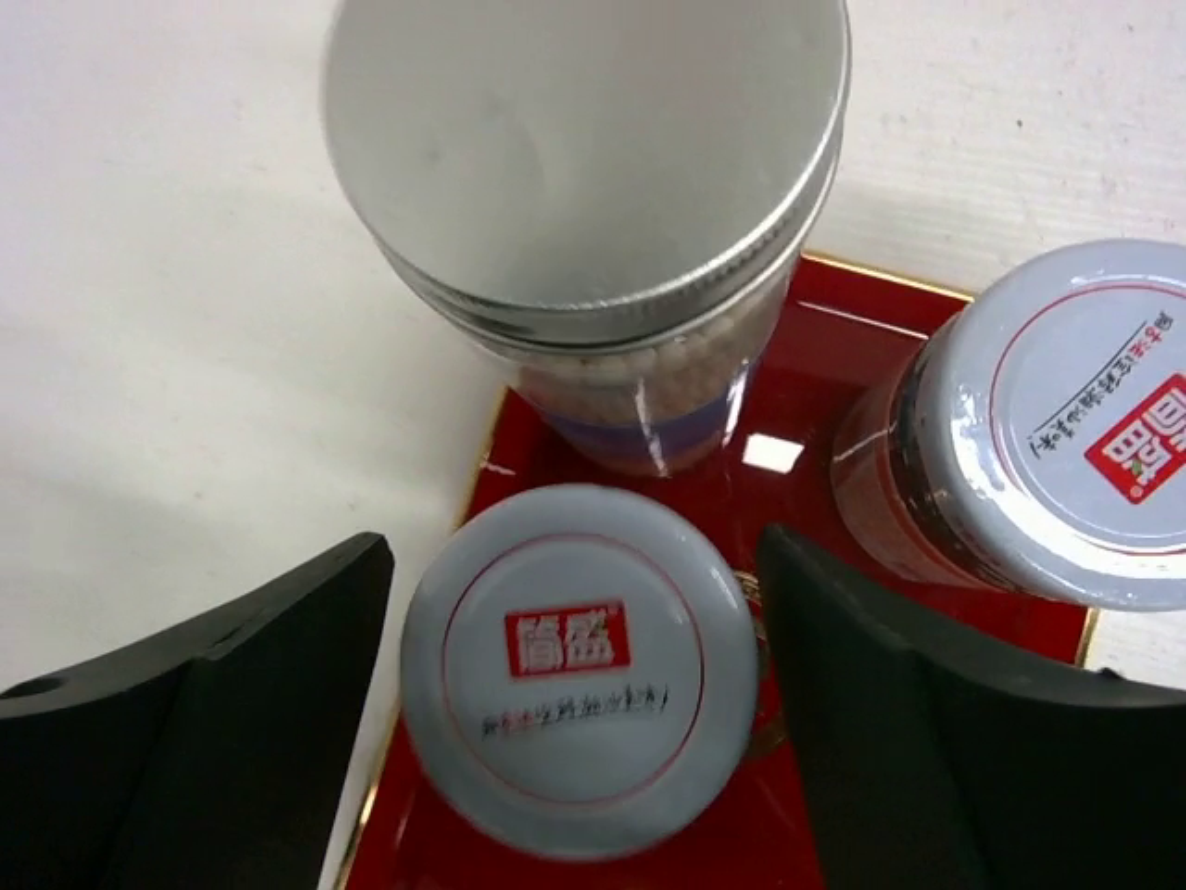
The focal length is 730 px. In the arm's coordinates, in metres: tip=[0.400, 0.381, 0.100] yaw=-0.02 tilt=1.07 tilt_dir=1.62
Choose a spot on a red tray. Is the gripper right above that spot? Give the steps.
Red tray: pixel (849, 323)
Where the gripper would land: (571, 546)
Error right in the image ~ 0.075 m
Error up in the image ~ 0.070 m
Image right, in the arm's axes = (cos(yaw), sin(yaw)) = (cos(-0.02), sin(-0.02)) = (1.000, -0.020)
Image up, in the arm's axes = (-sin(yaw), cos(yaw)) = (0.020, 1.000)
Move = error right * image right + error up * image up = 0.075 * (1.000, -0.020) + 0.070 * (0.020, 1.000) = (0.076, 0.069) m
New position = tip + move = (0.400, 0.381) + (0.076, 0.069) = (0.476, 0.450) m
Length of the move = sqrt(0.076**2 + 0.069**2) = 0.103 m
Lined up (within 0.02 m)? 0.103 >= 0.02, so no
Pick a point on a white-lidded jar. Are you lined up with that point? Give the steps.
White-lidded jar: pixel (1014, 458)
Where the gripper would land: (571, 546)
Error right in the image ~ 0.077 m
Error up in the image ~ 0.011 m
Image right, in the arm's axes = (cos(yaw), sin(yaw)) = (cos(-0.02), sin(-0.02)) = (1.000, -0.020)
Image up, in the arm's axes = (-sin(yaw), cos(yaw)) = (0.020, 1.000)
Move = error right * image right + error up * image up = 0.077 * (1.000, -0.020) + 0.011 * (0.020, 1.000) = (0.077, 0.009) m
New position = tip + move = (0.400, 0.381) + (0.077, 0.009) = (0.477, 0.390) m
Length of the move = sqrt(0.077**2 + 0.009**2) = 0.078 m
Lined up (within 0.02 m)? 0.078 >= 0.02, so no
